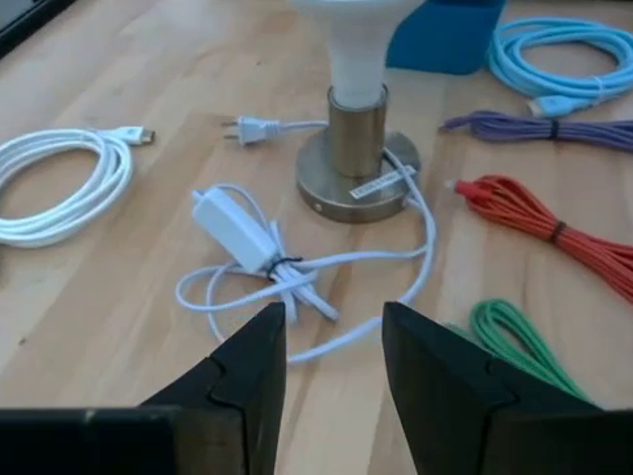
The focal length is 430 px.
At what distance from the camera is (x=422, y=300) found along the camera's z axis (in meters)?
0.281

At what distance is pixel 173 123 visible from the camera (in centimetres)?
41.0

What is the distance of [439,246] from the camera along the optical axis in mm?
307

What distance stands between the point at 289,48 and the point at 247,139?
16.8 centimetres

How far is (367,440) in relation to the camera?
23.0 centimetres

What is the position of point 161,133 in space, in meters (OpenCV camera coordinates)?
(-0.149, -0.099, 0.401)

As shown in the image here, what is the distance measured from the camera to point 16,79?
0.479m

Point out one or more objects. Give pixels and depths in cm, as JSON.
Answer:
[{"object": "white lamp", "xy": [358, 132], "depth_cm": 29.2}]

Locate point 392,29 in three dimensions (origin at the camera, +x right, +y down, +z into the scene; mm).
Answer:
(40, -110, 228)

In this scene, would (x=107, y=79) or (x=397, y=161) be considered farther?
(x=107, y=79)

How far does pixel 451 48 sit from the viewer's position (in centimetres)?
41.2

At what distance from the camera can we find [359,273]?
29.4 cm

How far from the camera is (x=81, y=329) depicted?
27.6cm

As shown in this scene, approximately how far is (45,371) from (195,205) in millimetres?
142

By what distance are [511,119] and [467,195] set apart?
0.325 ft

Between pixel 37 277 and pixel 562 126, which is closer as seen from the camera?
pixel 37 277

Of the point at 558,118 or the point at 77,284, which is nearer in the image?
the point at 77,284

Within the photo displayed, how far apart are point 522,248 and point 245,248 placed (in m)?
0.190
